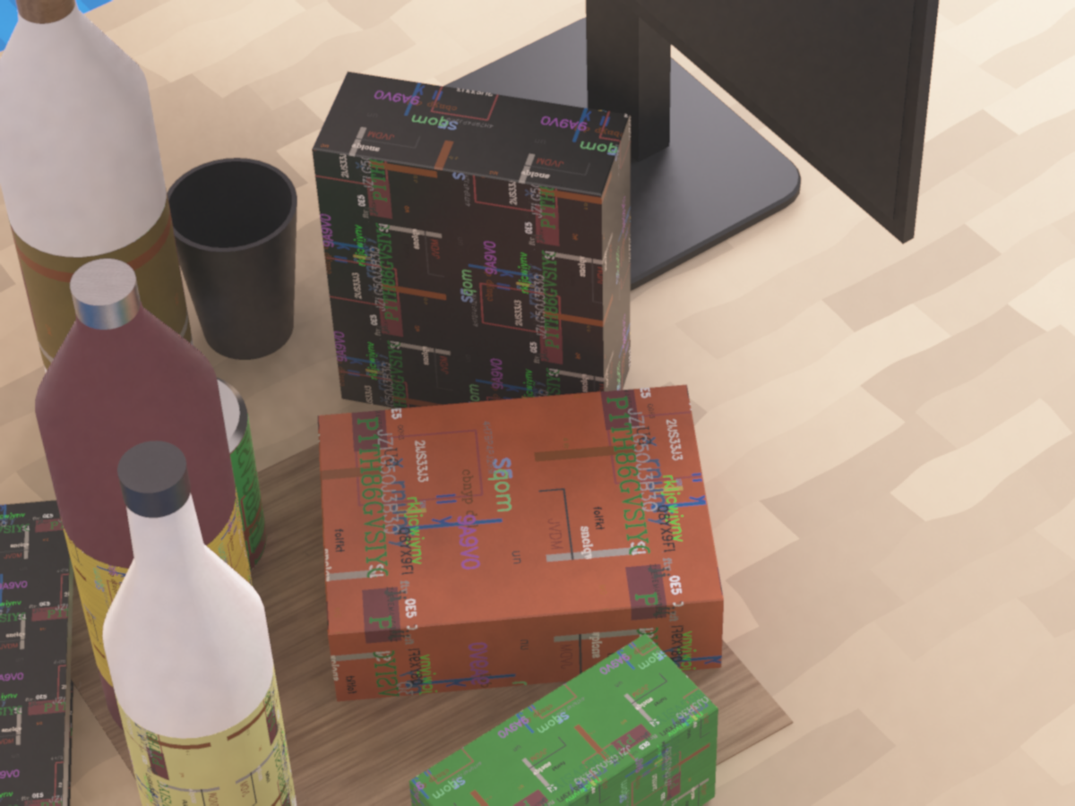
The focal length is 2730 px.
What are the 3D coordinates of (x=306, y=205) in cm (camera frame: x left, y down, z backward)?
(14.6, -12.5, -173.3)

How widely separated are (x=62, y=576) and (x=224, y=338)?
198 mm

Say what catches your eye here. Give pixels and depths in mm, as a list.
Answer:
- bottle (191, 655): 1244 mm
- box (514, 541): 1466 mm

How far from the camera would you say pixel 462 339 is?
1.554 meters

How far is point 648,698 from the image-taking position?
137.1 centimetres

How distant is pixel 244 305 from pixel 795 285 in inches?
13.31

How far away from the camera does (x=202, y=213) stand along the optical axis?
5.333 ft

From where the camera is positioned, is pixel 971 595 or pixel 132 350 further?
pixel 971 595

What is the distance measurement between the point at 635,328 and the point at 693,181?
0.407ft

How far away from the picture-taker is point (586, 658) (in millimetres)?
1464

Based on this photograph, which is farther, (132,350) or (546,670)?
(546,670)

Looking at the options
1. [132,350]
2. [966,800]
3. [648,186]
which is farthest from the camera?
[648,186]

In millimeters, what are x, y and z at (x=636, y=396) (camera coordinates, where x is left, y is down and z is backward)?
(-56, -4, -1533)

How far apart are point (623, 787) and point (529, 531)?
174mm

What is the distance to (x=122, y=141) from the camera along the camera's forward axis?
1444 mm

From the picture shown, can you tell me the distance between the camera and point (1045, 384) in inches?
63.58

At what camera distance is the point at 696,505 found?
1479mm

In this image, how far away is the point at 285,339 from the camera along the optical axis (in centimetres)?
165.0
